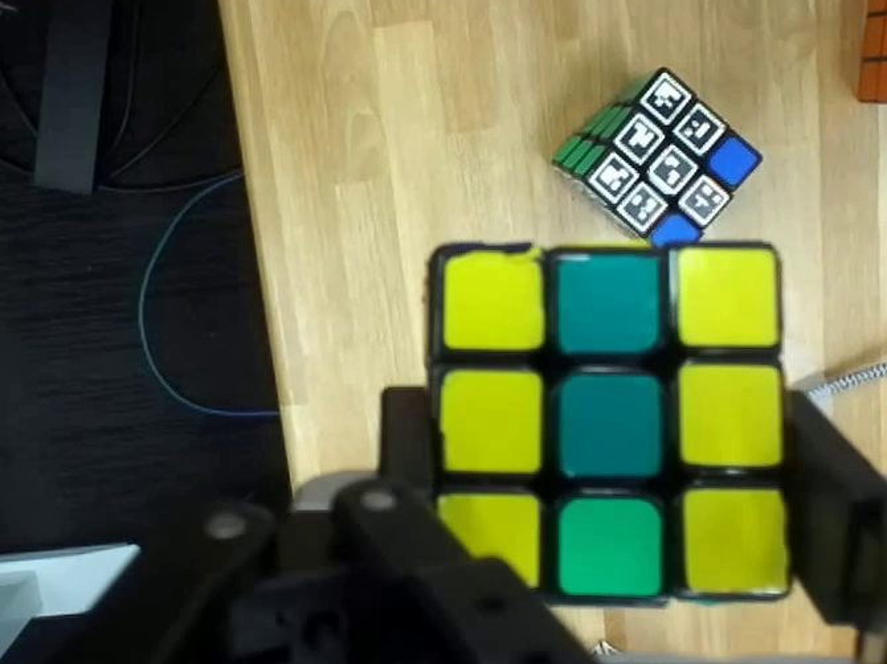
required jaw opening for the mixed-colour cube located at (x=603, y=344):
54 millimeters.
